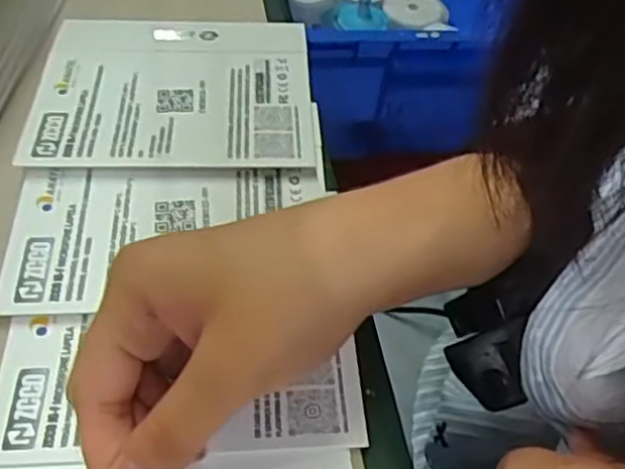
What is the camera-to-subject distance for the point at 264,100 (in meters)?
0.315

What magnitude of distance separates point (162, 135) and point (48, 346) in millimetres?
101

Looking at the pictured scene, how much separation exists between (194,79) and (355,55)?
11.69 inches

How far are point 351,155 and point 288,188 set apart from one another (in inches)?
16.37

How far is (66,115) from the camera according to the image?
0.983 feet

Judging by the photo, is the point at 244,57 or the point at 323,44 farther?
the point at 323,44

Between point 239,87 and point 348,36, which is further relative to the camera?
point 348,36

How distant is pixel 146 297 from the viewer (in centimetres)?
18.5

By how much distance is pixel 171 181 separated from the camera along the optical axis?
28.3 cm

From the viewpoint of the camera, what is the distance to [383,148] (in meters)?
0.694

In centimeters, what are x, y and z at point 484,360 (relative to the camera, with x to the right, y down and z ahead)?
(6.0, 4.4, 24.0)

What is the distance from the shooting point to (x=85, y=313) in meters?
0.245

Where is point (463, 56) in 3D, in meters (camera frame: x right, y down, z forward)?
(0.128, -0.150, 0.594)

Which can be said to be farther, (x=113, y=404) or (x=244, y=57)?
(x=244, y=57)

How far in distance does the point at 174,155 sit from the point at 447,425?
0.593 ft

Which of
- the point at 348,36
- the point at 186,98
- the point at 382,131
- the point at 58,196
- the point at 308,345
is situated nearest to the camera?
the point at 308,345

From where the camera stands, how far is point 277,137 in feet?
0.971

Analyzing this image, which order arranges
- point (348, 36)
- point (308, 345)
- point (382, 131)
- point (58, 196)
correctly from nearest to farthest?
1. point (308, 345)
2. point (58, 196)
3. point (348, 36)
4. point (382, 131)

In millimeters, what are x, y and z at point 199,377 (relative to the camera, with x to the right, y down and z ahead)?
(-29, 36, 177)

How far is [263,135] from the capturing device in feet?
0.973

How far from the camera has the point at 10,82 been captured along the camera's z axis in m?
0.312

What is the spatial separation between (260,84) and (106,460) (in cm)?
18.7

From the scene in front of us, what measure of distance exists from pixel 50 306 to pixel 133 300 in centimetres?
7.5
